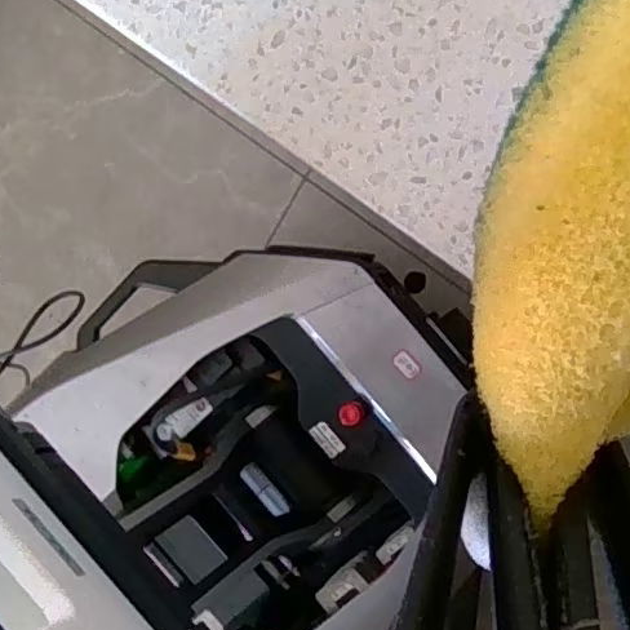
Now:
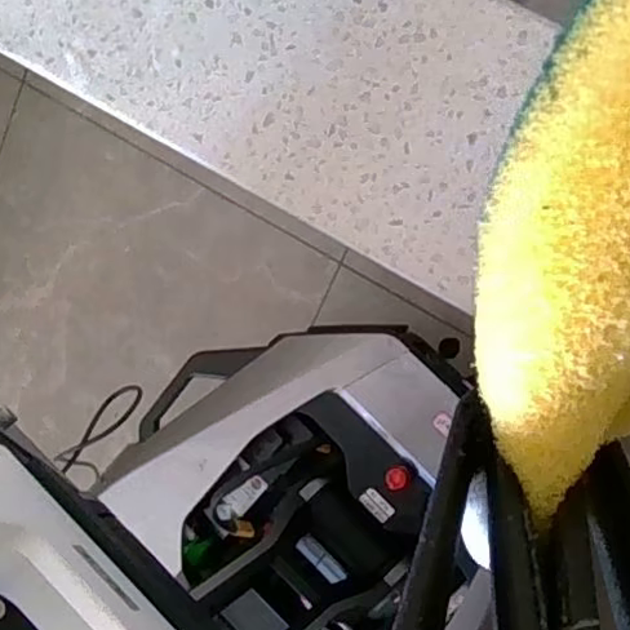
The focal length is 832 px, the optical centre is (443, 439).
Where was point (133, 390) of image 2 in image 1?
[74, 296]
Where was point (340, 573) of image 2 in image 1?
[283, 505]
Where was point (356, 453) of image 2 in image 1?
[310, 384]
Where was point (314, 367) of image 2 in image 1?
[271, 289]
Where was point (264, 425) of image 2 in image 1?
[213, 345]
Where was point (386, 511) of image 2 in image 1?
[336, 447]
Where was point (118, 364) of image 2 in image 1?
[55, 261]
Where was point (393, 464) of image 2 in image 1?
[347, 399]
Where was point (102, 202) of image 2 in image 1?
[46, 80]
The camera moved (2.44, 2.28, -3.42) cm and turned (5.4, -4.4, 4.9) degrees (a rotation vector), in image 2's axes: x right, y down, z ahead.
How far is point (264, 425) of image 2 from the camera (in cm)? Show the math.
Match in image 1: (213, 345)
Lens distortion: small
Without the rotation = (213, 345) rotated by (-5.4, 4.4, -4.9) degrees = (278, 442)
Parallax in y = 442 - 425 = 17 px
Pixels from centre = 442 - 439 = 3 px
Depth = (focal length * move down - pixels from centre * move ahead) / parallax = (832 * 2.28 - 3 * (-3.42)) / 17 = (1896.96 - (-10.26)) / 17 = 1907.22 / 17 = 112.2 cm
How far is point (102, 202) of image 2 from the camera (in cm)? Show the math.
Match in image 1: (46, 80)
Lens distortion: small
Without the rotation = (46, 80) rotated by (-5.4, 4.4, -4.9) degrees = (109, 209)
Parallax in x = 109 - 102 = 7 px, too small to triangulate
Depth: about 144.5 cm
